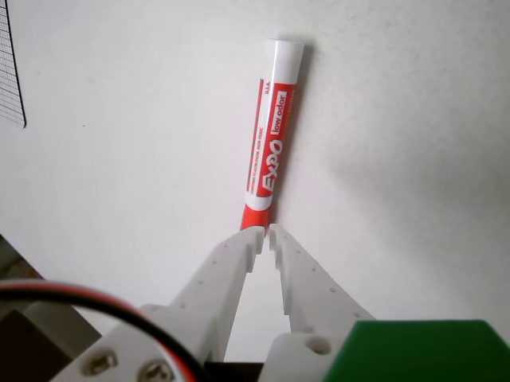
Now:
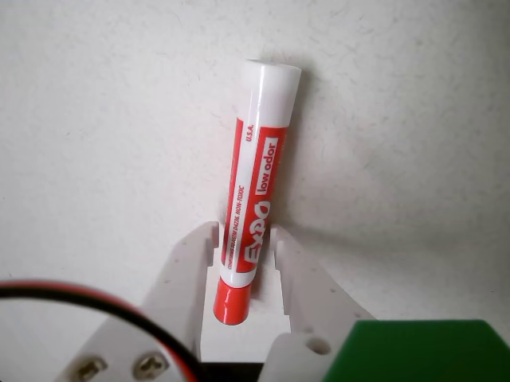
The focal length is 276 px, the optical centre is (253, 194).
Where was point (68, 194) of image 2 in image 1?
[148, 139]
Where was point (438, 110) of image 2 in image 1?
[406, 73]
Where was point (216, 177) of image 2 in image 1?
[247, 126]
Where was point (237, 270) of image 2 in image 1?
[257, 195]
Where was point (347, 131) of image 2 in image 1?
[340, 90]
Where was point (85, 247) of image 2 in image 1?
[155, 180]
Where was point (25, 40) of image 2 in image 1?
[129, 28]
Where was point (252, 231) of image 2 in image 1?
[268, 163]
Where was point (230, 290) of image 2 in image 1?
[252, 211]
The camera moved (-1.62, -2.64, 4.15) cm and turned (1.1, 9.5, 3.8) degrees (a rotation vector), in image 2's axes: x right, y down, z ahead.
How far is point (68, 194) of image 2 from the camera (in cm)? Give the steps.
In image 1: (148, 139)
Lens distortion: small
Corrected for the turn = (148, 139) rotated by (-1.1, -9.5, -3.8) degrees = (88, 149)
Shift in y = 149 − 194 = -45 px
Pixels from centre = 149 − 194 = -45 px
Depth = (focal length × move down − pixels from centre × move ahead) / shift = (276 × (-2.64) − (-45) × 4.15) / (-45) = (-728.64 − (-186.75)) / (-45) = -541.89 / (-45) = 12.0 cm
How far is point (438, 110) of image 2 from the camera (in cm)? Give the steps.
In image 1: (406, 73)
Lens distortion: small
Corrected for the turn = (406, 73) rotated by (-1.1, -9.5, -3.8) degrees = (343, 80)
Shift in x = 343 − 438 = -95 px
Pixels from centre = 343 − 253 = 90 px
Depth = (focal length × move right − pixels from centre × move ahead) / shift = (276 × (-1.62) − 90 × 4.15) / (-95) = (-447.12 − 373.5) / (-95) = -820.62 / (-95) = 8.6 cm
